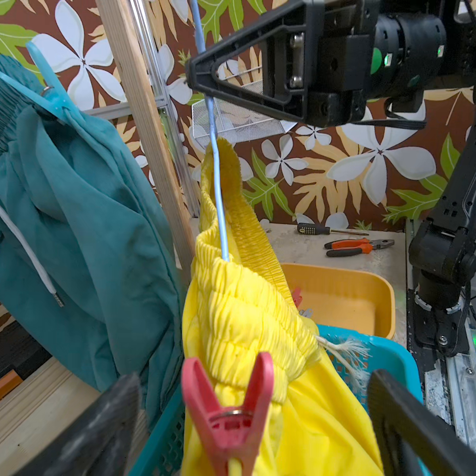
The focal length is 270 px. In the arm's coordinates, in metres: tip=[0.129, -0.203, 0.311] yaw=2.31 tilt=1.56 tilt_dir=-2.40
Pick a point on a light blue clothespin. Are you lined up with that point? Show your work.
Light blue clothespin: at (55, 101)
Spot straight below the gripper: (256, 386)
Error right in the image ≈ -0.128 m
Error up in the image ≈ 0.146 m
Image right, in the arm's axes = (cos(yaw), sin(yaw)) = (cos(2.31), sin(2.31)) = (-0.674, 0.739)
Image up, in the arm's axes = (-sin(yaw), cos(yaw)) = (-0.739, -0.674)
Move = error right · image right + error up · image up = -0.128 · (-0.674, 0.739) + 0.146 · (-0.739, -0.674) = (-0.022, -0.193) m
Goal = tip + move = (0.129, -0.203) + (-0.022, -0.193) = (0.107, -0.396) m
Length of the move = √((-0.022)² + (-0.193)²) = 0.194 m
Lined up (within 0.02 m)? 0.194 ≥ 0.02, so no
